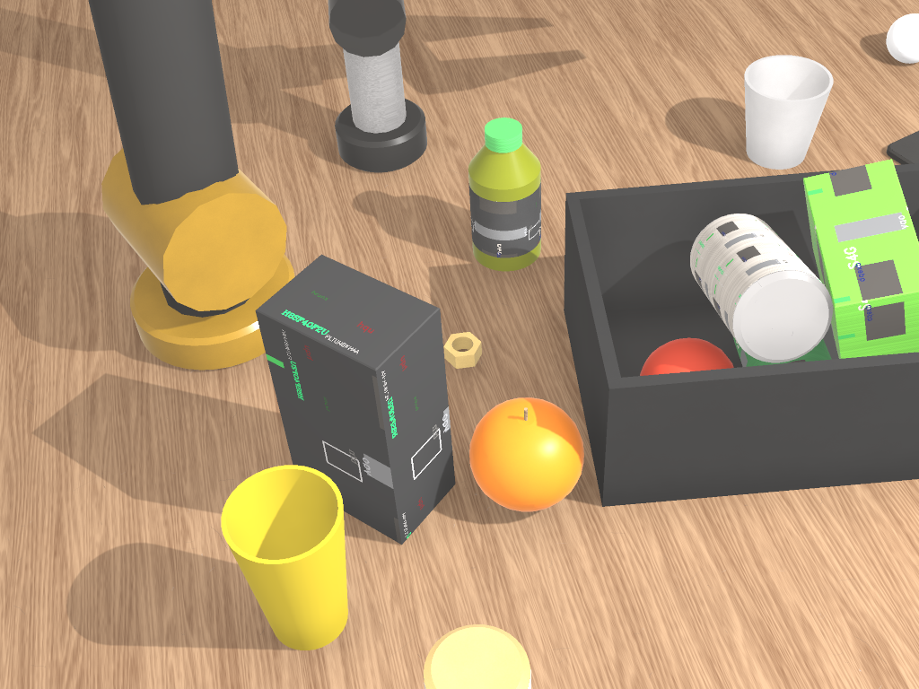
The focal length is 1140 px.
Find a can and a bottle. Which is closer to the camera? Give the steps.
Can: pixel (760, 288), depth ≈ 73.3 cm
Bottle: pixel (505, 199), depth ≈ 91.9 cm
Comparison: 73.3 < 91.9
Closer: can
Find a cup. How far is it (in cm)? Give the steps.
Pixel: (289, 529)
Opposite edges: (247, 581), (343, 533)
Size in pixels = √((343 − 247)² + (581 − 533)²) = 107 px
True size ≈ 6.3 cm
Distance = focal length × true size ÷ size in pixels = 1140 × 6.3 ÷ 107 = 67.1 cm
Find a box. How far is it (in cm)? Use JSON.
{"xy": [866, 258], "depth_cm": 74.5}
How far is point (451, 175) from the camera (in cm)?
107.3
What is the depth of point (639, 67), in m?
1.188
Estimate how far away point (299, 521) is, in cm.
71.7
